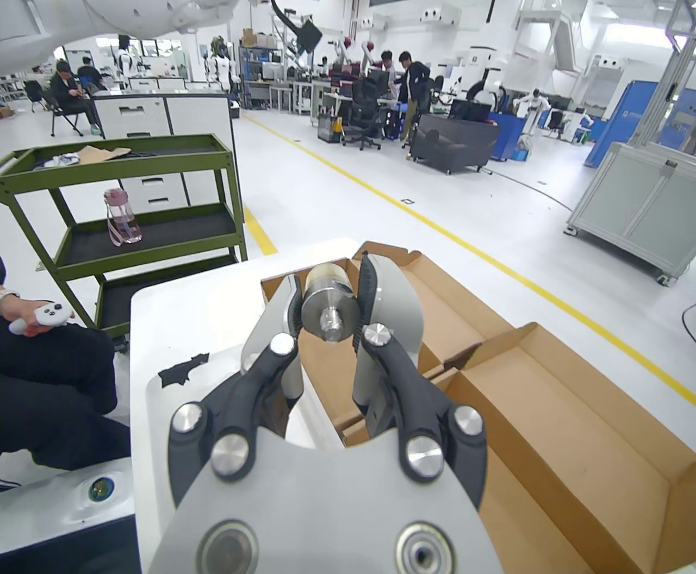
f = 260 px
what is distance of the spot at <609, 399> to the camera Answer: around 15.6 in
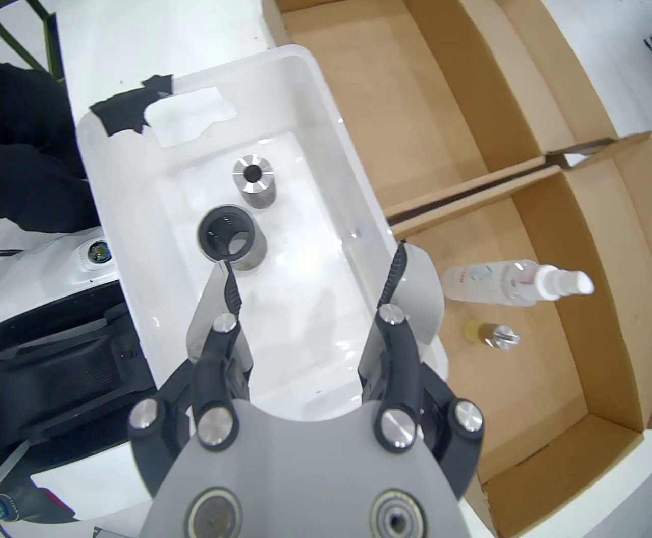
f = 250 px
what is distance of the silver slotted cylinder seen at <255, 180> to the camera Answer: around 9.0 in
